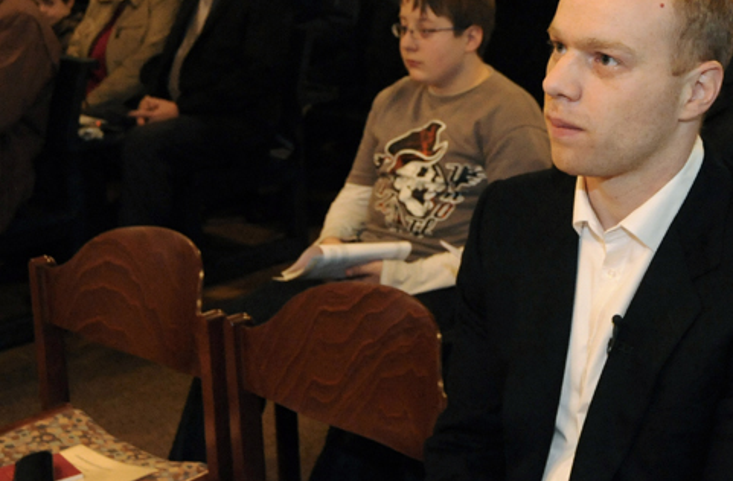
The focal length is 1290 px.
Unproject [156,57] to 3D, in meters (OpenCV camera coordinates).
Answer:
(-0.79, -0.70, 4.99)

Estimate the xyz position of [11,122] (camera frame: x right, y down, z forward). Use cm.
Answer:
(-107, -36, 405)

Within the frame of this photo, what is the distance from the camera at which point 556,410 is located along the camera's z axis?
1.55 metres

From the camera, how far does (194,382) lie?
265 centimetres

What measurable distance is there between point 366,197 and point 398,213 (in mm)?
151

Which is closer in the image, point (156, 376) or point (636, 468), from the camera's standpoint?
point (636, 468)

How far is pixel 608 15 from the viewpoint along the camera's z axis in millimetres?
1438

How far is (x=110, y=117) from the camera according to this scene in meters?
5.11

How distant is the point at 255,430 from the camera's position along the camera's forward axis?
225 centimetres

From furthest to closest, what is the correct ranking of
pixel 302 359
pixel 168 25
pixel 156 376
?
pixel 168 25, pixel 156 376, pixel 302 359

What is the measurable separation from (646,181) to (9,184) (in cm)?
297

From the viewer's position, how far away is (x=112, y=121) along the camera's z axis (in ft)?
16.8

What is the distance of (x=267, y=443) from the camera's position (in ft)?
11.7

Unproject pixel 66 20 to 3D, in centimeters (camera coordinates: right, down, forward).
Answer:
(-136, -101, 603)

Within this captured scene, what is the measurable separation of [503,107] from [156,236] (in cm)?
89

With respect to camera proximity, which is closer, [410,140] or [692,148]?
[692,148]

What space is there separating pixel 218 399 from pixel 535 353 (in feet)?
2.76

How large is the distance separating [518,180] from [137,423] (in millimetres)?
2257

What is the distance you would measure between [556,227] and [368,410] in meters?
0.55

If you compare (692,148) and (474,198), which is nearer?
(692,148)

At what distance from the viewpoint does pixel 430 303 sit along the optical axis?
9.15 feet

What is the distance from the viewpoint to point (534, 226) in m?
1.62

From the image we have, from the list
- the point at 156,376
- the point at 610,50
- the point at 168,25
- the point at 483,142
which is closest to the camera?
the point at 610,50
